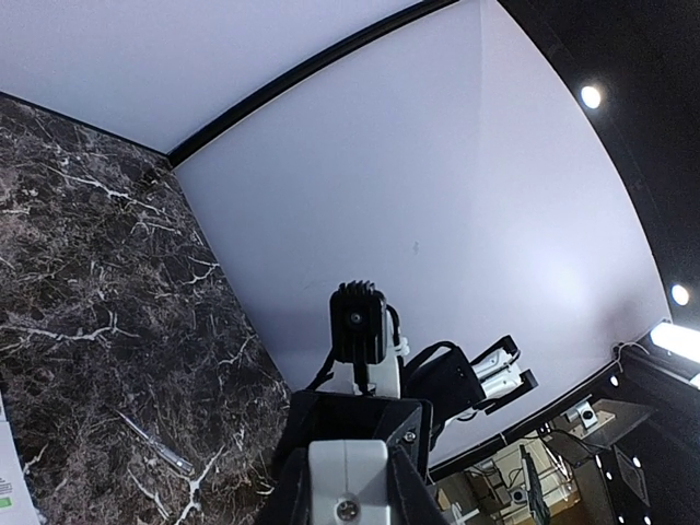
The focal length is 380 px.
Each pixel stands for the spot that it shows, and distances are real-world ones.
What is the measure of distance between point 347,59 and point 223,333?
0.694m

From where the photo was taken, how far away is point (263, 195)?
2.841 feet

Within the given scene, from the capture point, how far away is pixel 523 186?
77.4 centimetres

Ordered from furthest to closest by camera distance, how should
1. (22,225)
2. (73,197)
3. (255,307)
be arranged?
(255,307)
(73,197)
(22,225)

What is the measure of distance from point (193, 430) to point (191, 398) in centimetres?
5.0

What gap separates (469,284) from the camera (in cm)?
79.6

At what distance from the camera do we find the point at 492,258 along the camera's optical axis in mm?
788

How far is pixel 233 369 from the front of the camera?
62.8cm

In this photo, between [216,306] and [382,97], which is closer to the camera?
[216,306]

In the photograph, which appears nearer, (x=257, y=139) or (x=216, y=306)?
(x=216, y=306)

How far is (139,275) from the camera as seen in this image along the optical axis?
1.687 ft

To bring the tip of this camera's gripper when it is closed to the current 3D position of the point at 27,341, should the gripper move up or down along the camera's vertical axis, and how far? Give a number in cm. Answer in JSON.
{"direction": "down", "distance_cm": 2.3}

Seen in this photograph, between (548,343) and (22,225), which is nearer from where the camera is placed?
(22,225)

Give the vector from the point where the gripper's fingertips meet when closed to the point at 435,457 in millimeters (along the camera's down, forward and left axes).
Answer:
(416, 716, -228)

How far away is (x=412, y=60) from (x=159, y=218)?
678 millimetres

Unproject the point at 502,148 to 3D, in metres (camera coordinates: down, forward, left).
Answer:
(-0.265, 0.780, -0.372)

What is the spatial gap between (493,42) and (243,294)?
2.906ft

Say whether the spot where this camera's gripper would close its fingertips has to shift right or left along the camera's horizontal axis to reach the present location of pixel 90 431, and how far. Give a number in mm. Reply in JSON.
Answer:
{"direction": "left", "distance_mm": 255}

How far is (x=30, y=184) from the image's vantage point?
1.180 ft

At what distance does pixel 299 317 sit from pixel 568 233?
65.7 cm

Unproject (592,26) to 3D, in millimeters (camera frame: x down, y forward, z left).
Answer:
(-1378, 1535, -1463)

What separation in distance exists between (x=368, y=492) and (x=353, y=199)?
78.3 centimetres

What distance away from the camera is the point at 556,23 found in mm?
1750

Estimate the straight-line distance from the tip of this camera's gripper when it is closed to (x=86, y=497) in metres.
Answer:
0.322

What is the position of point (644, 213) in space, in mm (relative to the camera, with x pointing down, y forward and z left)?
(-309, 1781, -1883)

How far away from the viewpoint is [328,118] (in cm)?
84.1

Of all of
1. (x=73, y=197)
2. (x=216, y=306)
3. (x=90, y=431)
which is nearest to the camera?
(x=90, y=431)
